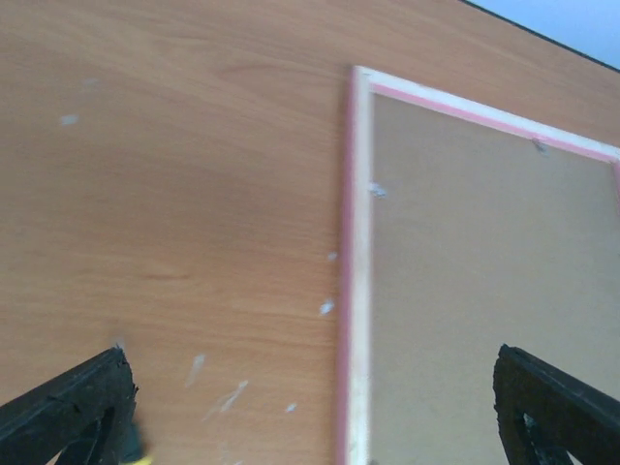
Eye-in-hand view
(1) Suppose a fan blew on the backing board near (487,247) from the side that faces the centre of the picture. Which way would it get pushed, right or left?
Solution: right
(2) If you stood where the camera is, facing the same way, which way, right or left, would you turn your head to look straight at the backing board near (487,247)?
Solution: right
